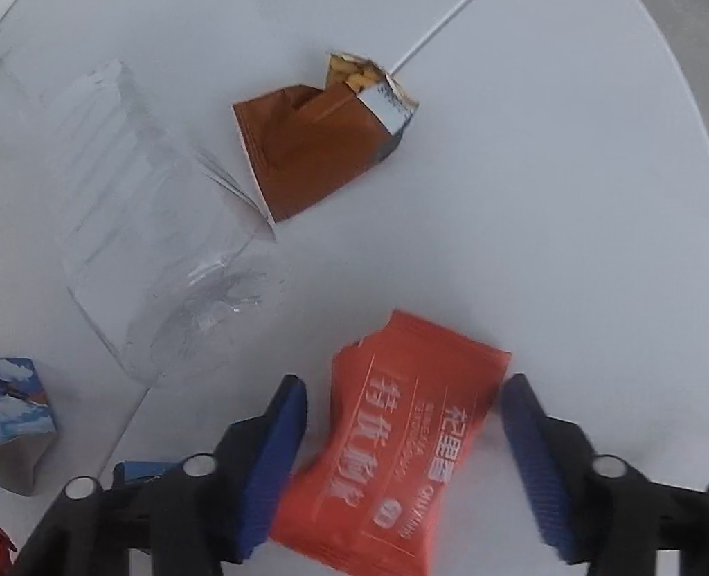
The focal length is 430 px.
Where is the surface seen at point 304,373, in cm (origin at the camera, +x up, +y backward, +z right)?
(-2.8, -13.8, -1.7)

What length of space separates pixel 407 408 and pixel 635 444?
0.076 metres

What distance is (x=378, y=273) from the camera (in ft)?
0.459

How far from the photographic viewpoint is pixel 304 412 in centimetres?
12.1

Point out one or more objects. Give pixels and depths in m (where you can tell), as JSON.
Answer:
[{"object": "orange snack packet", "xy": [404, 444], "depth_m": 0.106}, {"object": "clear plastic container", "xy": [154, 236]}, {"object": "brown snack bag", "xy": [321, 140], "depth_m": 0.140}]

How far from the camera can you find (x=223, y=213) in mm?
106

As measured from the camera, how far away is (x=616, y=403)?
0.111m

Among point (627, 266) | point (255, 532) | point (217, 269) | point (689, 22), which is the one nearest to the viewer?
point (255, 532)

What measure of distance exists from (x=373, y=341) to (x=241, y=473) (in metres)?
0.052

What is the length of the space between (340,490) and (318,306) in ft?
0.203

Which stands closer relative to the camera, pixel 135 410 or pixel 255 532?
pixel 255 532

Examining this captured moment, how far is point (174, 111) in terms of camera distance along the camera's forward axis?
7.32 inches

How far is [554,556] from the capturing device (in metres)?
0.104

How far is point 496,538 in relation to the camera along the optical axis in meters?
0.111

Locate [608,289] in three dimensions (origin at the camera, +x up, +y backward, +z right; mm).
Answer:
(-1, -120, 82)

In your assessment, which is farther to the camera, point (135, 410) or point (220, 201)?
point (135, 410)

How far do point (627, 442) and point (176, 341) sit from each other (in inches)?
5.47

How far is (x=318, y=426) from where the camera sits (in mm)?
133
